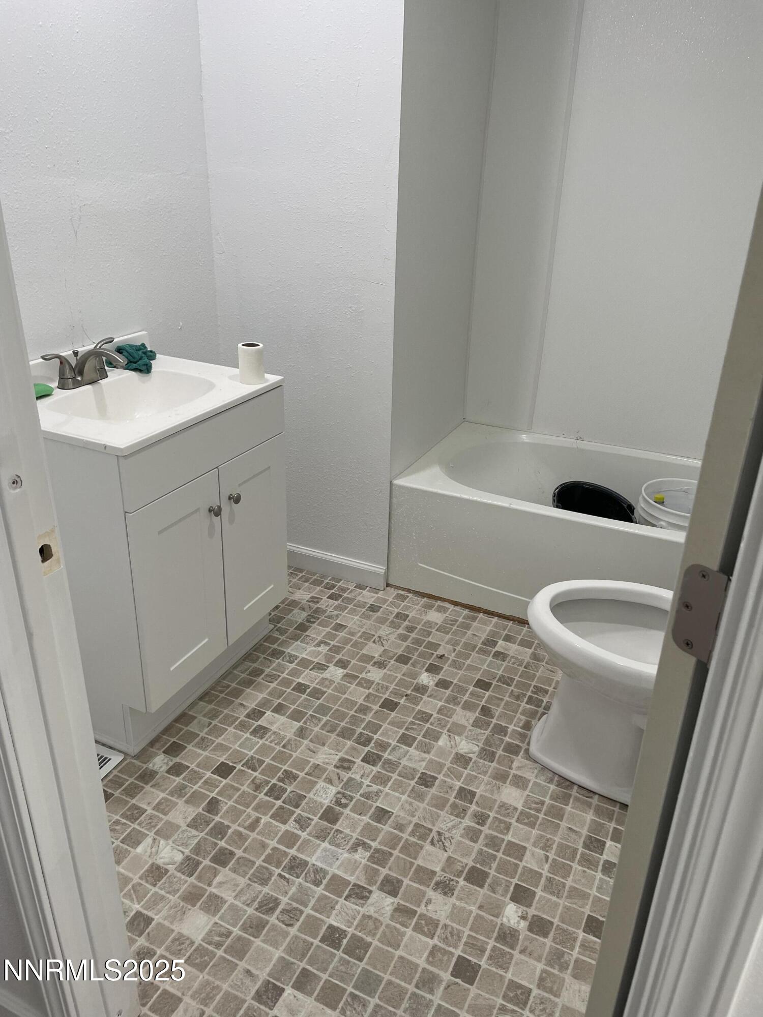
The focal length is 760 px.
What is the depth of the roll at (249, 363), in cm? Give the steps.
Edges: (250, 342), (252, 385)
True size: about 11.2 cm
Size in the image = sqrt((252 - 250)^2 + (385 - 342)^2) = 43 px
Depth = focal length * true size / size in the image = 760 * 11.2 / 43 = 198.0 cm
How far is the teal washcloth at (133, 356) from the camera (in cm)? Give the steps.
Edges: (114, 351), (155, 351)
True size: about 11.0 cm
Size in the image = 155 - 114 = 41 px
Depth = focal length * true size / size in the image = 760 * 11.0 / 41 = 203.9 cm
